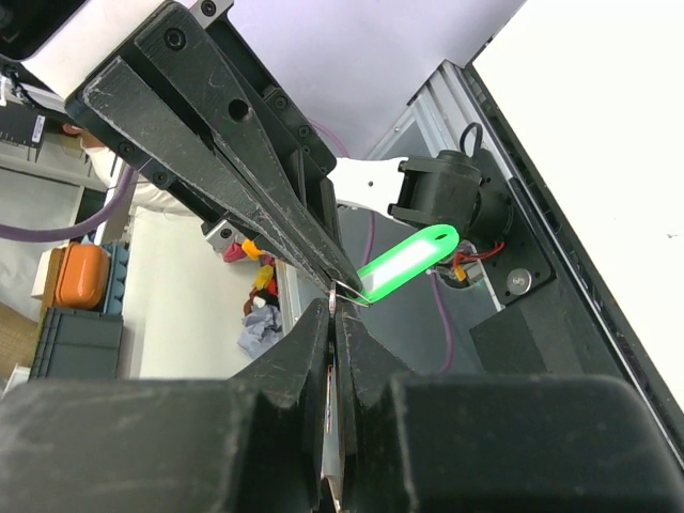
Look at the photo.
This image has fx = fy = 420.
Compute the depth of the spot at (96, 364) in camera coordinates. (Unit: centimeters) Looks like 191.9 cm.
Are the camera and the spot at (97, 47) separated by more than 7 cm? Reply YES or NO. YES
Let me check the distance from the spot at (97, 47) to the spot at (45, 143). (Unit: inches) About 116.1 in, straight-line.
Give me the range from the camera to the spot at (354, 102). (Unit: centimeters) The camera is 67.5 cm from the spot at (354, 102).
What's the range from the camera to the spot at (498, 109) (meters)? It's roughly 0.544 m from the lens.
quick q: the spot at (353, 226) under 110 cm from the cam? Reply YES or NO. YES
